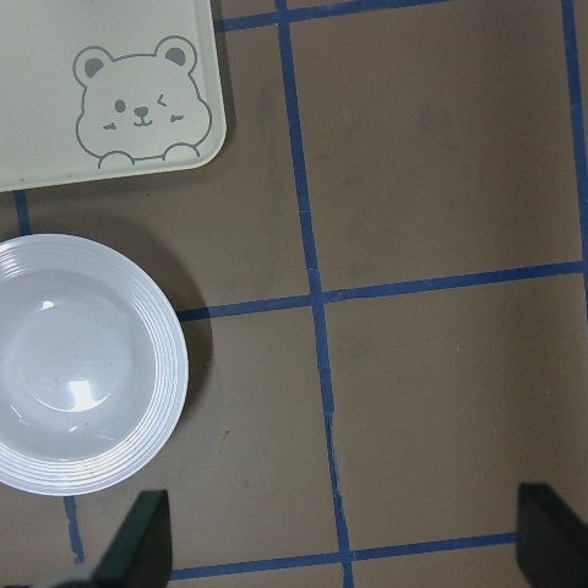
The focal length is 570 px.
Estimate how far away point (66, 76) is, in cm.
47.8
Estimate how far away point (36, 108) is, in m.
0.481
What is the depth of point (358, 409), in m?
0.506
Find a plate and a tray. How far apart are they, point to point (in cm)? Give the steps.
Plate: at (55, 363), depth ≈ 49.9 cm
Tray: at (1, 98), depth ≈ 48.0 cm
Difference across the image ≈ 22.9 cm
Depth difference = 49.9 - 48.0 = 1.9 cm
Distance = √(difference across the image² + depth difference²) = √(22.9² + 1.9²) = 23.0 cm
